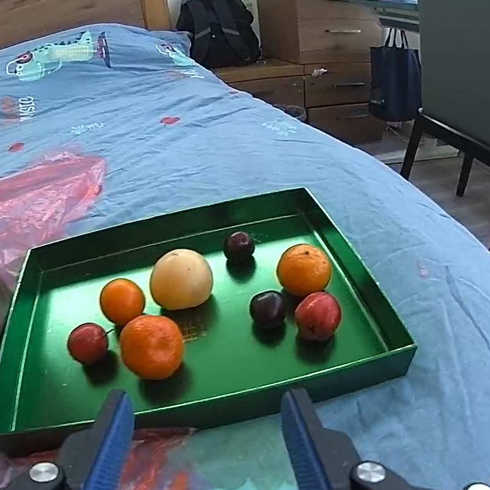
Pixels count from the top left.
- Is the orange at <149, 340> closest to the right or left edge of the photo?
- Left
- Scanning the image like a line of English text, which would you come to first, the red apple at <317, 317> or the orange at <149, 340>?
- The orange
